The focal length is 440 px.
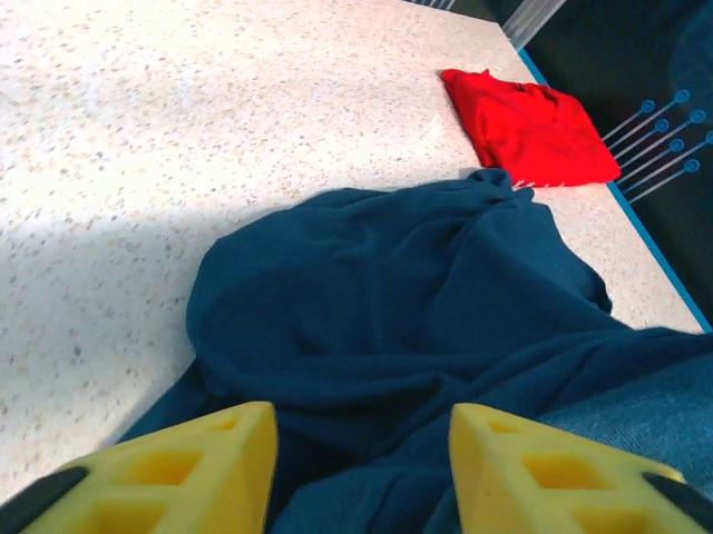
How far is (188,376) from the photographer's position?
244 millimetres

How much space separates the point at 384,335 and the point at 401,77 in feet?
1.194

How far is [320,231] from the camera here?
1.053 ft

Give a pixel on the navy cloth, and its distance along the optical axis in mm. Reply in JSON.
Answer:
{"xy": [379, 302], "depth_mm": 306}

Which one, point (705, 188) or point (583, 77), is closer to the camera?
point (705, 188)

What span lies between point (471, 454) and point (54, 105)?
357 mm

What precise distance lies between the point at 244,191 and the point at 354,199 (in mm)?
92

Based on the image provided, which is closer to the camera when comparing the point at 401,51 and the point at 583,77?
the point at 401,51

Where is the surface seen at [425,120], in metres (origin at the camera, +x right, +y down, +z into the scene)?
(0.081, -0.172, 0.509)

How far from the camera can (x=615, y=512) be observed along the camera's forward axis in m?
0.056

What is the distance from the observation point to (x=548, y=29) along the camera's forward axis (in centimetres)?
74.0

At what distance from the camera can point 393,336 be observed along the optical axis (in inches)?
11.93

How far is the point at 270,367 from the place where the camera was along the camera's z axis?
0.254 metres

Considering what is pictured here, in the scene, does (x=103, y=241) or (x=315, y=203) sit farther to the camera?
(x=315, y=203)

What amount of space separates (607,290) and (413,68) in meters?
0.367

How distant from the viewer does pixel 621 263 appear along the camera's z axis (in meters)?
0.571

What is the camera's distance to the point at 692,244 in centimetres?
62.7

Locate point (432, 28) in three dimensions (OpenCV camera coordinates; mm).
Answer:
(112, -349, 630)
